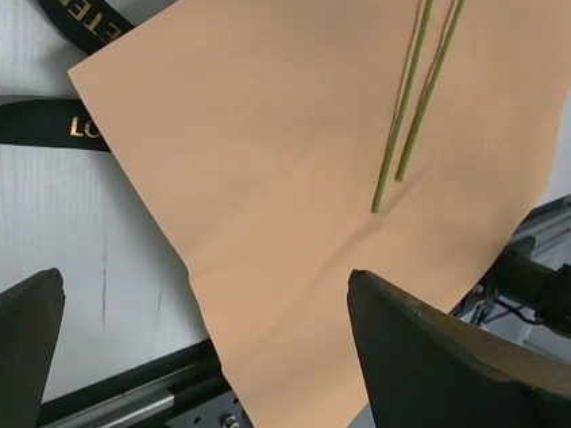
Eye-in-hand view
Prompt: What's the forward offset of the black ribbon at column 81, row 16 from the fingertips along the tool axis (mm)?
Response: Approximately 134 millimeters.

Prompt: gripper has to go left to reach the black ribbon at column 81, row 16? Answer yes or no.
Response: yes

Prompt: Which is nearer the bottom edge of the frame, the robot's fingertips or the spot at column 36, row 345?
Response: The spot at column 36, row 345 is closer to the bottom edge than the robot's fingertips.

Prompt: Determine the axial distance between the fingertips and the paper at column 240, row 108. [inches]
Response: The paper at column 240, row 108: 6.3 inches.

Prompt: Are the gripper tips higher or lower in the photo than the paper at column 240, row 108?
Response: In the photo, the gripper tips appear lower than the paper at column 240, row 108.

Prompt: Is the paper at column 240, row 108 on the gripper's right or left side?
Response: Right, as far as I can tell.

